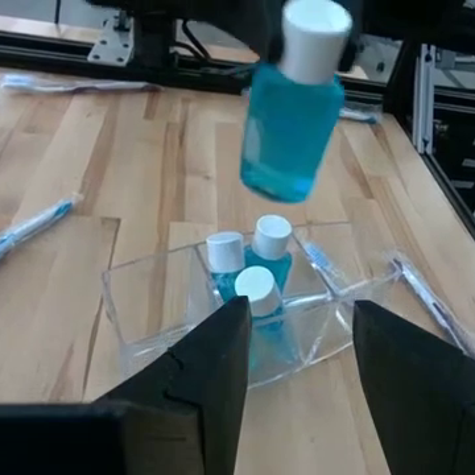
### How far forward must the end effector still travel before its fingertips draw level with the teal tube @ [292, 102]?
The gripper's remaining advance to be level with the teal tube @ [292, 102] is 6.7 cm.

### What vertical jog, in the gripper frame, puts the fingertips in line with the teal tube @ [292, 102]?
The TCP, moving up or down in the gripper's frame to center on the teal tube @ [292, 102], needs to go 5.0 cm up.

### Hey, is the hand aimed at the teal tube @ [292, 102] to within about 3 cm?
Nope.

